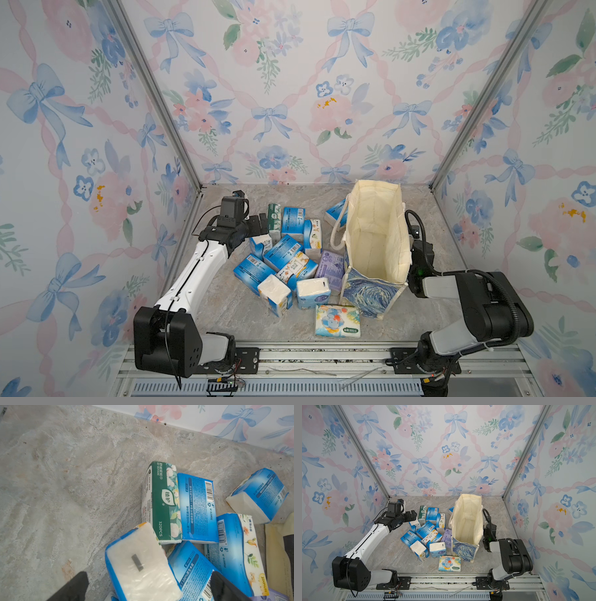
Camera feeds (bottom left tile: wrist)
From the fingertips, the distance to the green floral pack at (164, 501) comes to one hundred thirty-eight millimetres.
